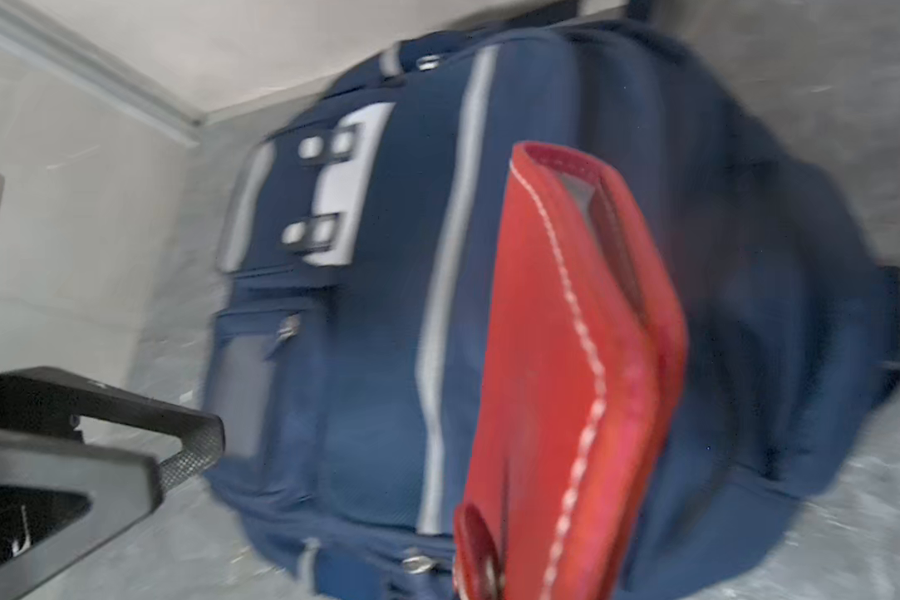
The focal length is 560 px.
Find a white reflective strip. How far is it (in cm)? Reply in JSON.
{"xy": [477, 98], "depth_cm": 28.7}
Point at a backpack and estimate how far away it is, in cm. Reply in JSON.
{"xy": [366, 205], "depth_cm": 34.4}
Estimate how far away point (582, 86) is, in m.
0.257
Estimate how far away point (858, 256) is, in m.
0.246
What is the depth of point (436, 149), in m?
0.309
